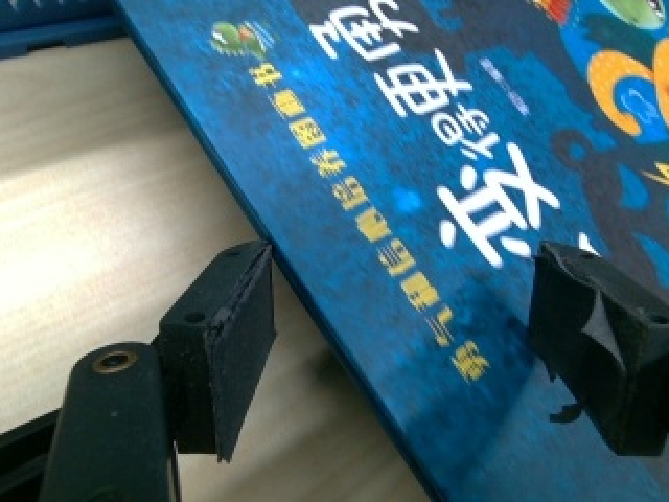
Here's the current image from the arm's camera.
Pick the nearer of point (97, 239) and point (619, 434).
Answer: Point (619, 434).
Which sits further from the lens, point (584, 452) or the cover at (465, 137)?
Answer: The cover at (465, 137).
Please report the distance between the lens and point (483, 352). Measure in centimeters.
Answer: 9.2 cm.
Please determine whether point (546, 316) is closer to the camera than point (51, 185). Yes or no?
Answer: Yes.
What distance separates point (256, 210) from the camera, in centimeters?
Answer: 9.4 cm.
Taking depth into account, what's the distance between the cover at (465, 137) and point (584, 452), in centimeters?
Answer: 8.3 cm.
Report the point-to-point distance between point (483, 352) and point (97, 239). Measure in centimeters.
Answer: 11.1 cm.
